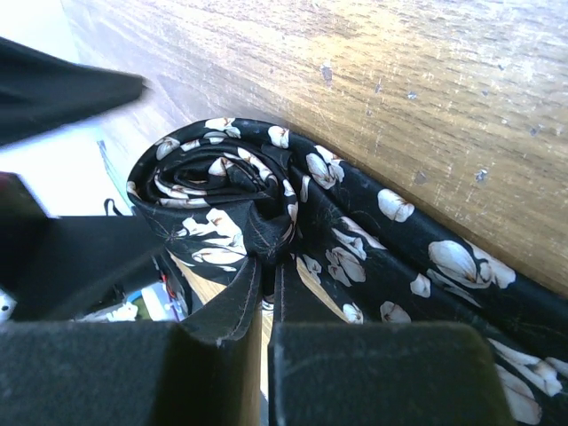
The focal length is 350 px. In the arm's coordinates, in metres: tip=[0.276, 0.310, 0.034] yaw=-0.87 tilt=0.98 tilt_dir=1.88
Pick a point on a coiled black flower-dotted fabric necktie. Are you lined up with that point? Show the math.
Coiled black flower-dotted fabric necktie: pixel (243, 197)
Going straight down, the gripper lands at: (300, 247)
Error right in the picture: about -0.006 m
Error up in the picture: about 0.030 m
Picture right, in the arm's axes = (cos(yaw), sin(yaw)) = (cos(-0.87), sin(-0.87)) = (0.645, -0.764)
Picture up, in the arm's axes = (-sin(yaw), cos(yaw)) = (0.764, 0.645)
Move = error right * picture right + error up * picture up = -0.006 * (0.645, -0.764) + 0.030 * (0.764, 0.645) = (0.019, 0.024) m
Goal = tip + move = (0.276, 0.310) + (0.019, 0.024) = (0.295, 0.334) m
Distance to move = sqrt(0.019^2 + 0.024^2) = 0.031 m
Lined up (within 0.02 m)? 0.031 >= 0.02, so no
